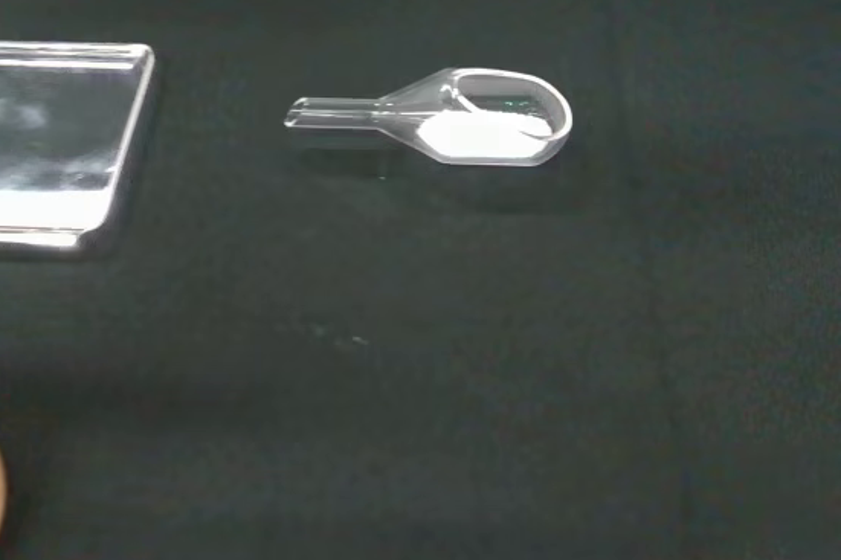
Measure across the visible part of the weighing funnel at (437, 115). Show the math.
Physical size ≈ 10.7 cm
Edge pixels: (289, 110), (571, 121)
Size in the image = sqrt((571 - 289)^2 + (121 - 110)^2) = 282 px
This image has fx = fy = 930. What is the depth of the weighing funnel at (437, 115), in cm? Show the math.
Depth = focal length * physical size / size in the image = 930 * 10.7 / 282 = 35.3 cm
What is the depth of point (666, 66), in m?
0.378
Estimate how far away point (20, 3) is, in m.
0.423
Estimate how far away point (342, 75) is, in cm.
38.4
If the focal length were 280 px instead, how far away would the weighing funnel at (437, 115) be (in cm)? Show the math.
Depth = focal length * physical size / size in the image = 280 * 10.7 / 282 = 10.6 cm
